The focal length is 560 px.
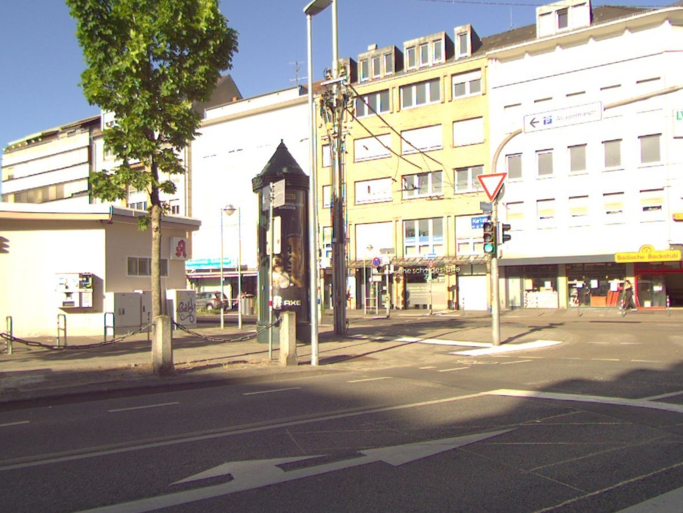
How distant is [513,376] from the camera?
966 cm

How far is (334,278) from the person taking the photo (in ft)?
58.3

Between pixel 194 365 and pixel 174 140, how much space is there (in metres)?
3.96

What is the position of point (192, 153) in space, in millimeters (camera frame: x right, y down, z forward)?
(-13851, -9196, 50914)

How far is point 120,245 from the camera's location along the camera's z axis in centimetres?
1785

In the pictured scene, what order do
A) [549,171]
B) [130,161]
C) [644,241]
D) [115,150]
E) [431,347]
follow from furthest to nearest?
1. [549,171]
2. [644,241]
3. [431,347]
4. [130,161]
5. [115,150]

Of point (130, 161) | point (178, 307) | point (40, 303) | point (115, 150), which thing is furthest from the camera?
point (178, 307)

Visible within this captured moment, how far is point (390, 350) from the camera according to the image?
13.8 m

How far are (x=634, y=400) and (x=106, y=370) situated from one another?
797cm

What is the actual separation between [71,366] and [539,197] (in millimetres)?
33277

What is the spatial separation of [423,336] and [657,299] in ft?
81.7

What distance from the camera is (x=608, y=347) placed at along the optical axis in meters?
14.1

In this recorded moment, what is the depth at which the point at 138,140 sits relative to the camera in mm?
9363

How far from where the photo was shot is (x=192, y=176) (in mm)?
50798

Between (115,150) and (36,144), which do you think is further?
(36,144)

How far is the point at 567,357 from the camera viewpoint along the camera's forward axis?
40.9ft

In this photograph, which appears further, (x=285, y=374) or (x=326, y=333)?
(x=326, y=333)

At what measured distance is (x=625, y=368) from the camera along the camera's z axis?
1046cm

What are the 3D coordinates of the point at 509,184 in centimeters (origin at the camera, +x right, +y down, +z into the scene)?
(1075, -445, 3835)

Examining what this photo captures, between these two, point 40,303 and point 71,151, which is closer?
point 40,303

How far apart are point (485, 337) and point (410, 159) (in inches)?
1037

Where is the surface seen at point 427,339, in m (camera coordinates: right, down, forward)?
(2.35, 2.22, 16.07)

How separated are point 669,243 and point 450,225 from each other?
487 inches
